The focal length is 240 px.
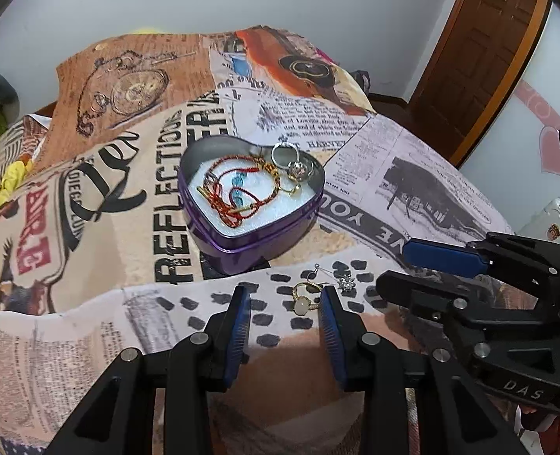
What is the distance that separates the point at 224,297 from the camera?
12.7 centimetres

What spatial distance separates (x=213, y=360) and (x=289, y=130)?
225mm

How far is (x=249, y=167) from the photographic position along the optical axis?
0.169 metres

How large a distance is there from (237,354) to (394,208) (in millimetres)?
170

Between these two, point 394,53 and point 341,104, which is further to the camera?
point 394,53

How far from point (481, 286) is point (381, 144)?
0.192 meters

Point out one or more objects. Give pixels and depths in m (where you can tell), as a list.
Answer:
- purple heart-shaped tin [246, 239]: 0.121 m
- red cord bracelet [230, 187]
- newspaper-print cloth [422, 184]: 0.217 m
- wooden door [477, 59]
- silver ring [283, 155]
- silver flower earring [346, 282]: 0.146 m

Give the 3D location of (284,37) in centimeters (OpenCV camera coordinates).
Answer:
(0.9, -56.8, 55.3)

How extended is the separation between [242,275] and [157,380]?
82 millimetres

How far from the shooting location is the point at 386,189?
0.203 meters

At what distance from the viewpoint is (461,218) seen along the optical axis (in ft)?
0.643

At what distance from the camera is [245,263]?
5.37 inches

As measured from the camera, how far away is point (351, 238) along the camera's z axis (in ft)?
0.548

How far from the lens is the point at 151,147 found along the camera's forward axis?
0.192 m

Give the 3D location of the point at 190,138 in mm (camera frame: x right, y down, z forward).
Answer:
(-85, -84, 205)

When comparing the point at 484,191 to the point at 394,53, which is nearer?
the point at 484,191

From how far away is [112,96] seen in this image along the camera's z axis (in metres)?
0.342

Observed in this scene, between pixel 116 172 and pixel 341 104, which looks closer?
pixel 116 172
